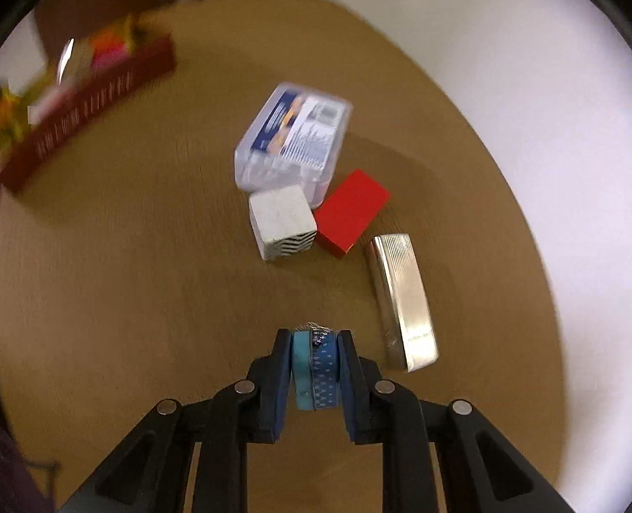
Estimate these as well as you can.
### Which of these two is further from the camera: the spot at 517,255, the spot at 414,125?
the spot at 414,125

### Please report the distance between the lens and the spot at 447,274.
around 18.2 cm

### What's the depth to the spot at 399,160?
around 22.1 cm

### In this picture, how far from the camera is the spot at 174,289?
around 14.4 cm

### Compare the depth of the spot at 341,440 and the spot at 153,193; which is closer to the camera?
the spot at 341,440

